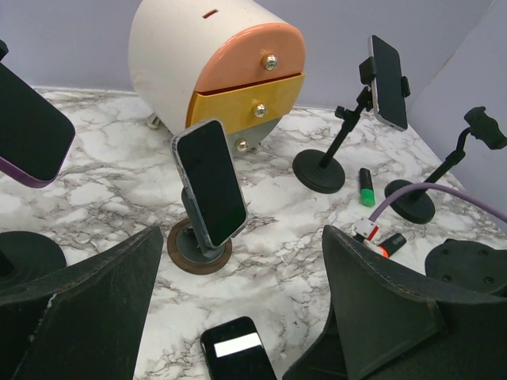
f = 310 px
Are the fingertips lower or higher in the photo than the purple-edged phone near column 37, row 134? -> lower
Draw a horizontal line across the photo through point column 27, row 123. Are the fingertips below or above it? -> below
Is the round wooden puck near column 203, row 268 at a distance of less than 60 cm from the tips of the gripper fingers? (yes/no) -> yes
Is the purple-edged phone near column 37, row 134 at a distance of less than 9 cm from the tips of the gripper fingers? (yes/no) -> no
